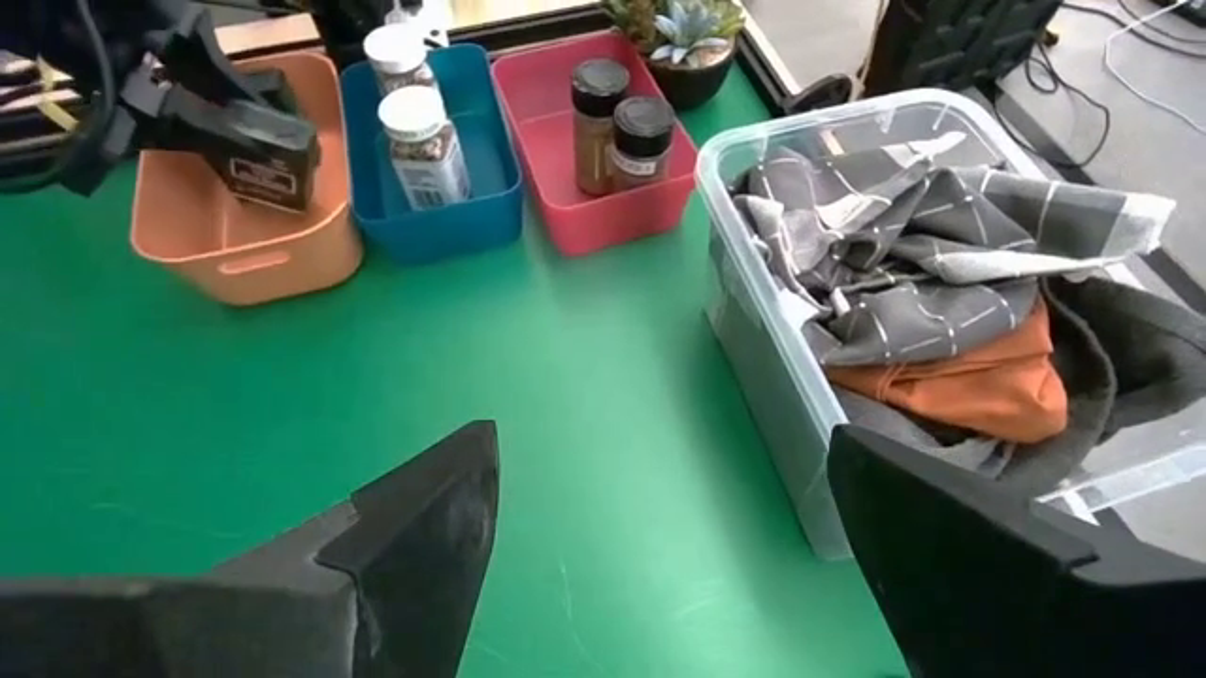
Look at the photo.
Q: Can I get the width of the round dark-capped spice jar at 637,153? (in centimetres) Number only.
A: 4.1
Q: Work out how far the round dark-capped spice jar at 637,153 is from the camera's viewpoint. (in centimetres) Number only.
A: 44.1
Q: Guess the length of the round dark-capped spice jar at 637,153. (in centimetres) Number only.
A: 6.4
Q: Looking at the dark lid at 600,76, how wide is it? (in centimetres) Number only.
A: 3.9
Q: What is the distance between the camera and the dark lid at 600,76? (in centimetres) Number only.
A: 45.6
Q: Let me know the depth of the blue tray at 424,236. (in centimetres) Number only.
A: 47.3
